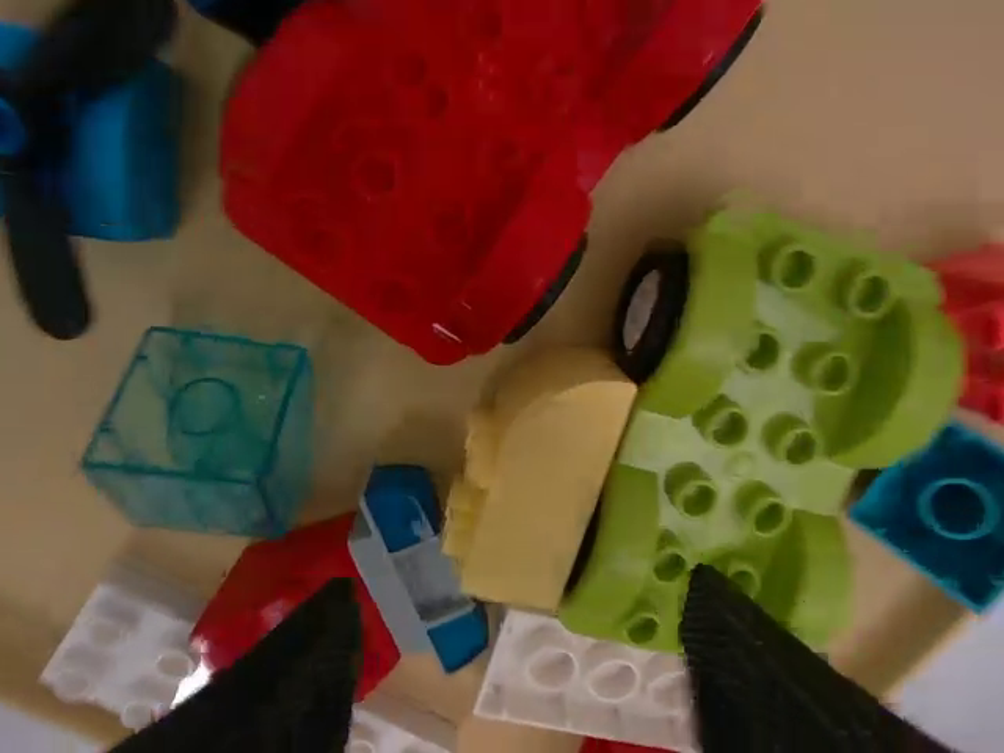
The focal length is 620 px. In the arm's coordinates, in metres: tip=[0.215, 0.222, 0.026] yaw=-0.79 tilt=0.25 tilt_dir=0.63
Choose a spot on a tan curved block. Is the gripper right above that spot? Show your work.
Tan curved block: at (552, 480)
Spot straight below the gripper: (513, 537)
Gap right in the image ≈ 0.008 m
Gap up in the image ≈ 0.012 m
Image right, in the arm's axes = (cos(yaw), sin(yaw)) = (cos(-0.79), sin(-0.79)) = (0.704, -0.710)
Image up, in the arm's axes = (-sin(yaw), cos(yaw)) = (0.710, 0.704)
Move = gap right × image right + gap up × image up = 0.008 × (0.704, -0.710) + 0.012 × (0.710, 0.704) = (0.014, 0.003) m
Target = tip + move = (0.215, 0.222) + (0.014, 0.003) = (0.229, 0.225) m
Length of the move = √(0.014² + 0.003²) = 0.014 m
Lined up (within 0.02 m)? 0.014 < 0.02, so yes
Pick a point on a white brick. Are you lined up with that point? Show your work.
White brick: at (582, 678)
Spot straight below the gripper: (513, 537)
Gap right in the image ≈ 0.017 m
Gap up in the image ≈ -0.045 m
Image right, in the arm's axes = (cos(yaw), sin(yaw)) = (cos(-0.79), sin(-0.79)) = (0.704, -0.710)
Image up, in the arm's axes = (-sin(yaw), cos(yaw)) = (0.710, 0.704)
Move = gap right × image right + gap up × image up = 0.017 × (0.704, -0.710) + (-0.045) × (0.710, 0.704) = (-0.020, -0.044) m
Target = tip + move = (0.215, 0.222) + (-0.020, -0.044) = (0.195, 0.178) m
Length of the move = √((-0.020)² + (-0.044)²) = 0.048 m
Lined up (within 0.02 m)? 0.048 ≥ 0.02, so no
